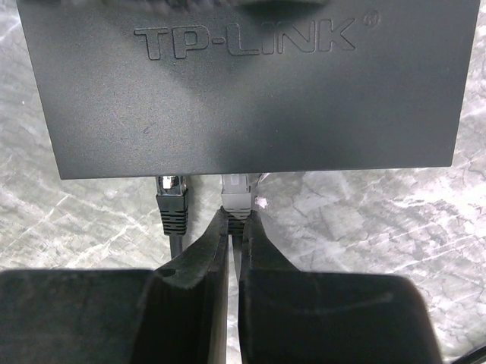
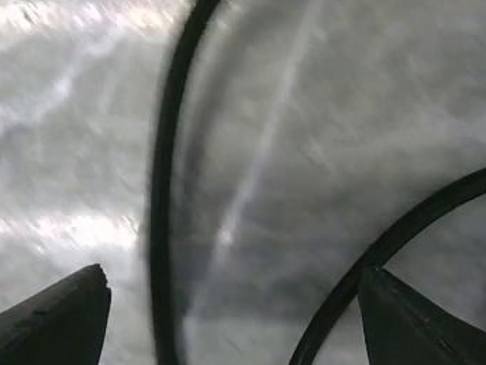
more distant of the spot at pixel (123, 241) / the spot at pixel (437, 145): the spot at pixel (123, 241)
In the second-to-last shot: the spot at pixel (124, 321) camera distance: 3.1 cm
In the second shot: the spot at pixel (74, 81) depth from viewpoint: 15.6 cm
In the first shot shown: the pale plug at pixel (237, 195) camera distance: 13.6 cm
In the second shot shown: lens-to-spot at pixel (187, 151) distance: 15.5 cm
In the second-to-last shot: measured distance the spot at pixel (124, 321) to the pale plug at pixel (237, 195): 10.6 cm
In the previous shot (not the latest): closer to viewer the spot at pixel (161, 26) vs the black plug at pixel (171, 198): the spot at pixel (161, 26)
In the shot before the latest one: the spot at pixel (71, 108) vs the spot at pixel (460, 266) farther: the spot at pixel (460, 266)
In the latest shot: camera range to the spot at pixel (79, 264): 16.9 cm
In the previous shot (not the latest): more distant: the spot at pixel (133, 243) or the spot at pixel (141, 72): the spot at pixel (133, 243)
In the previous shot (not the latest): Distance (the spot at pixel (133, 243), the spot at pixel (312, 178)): 10.0 cm
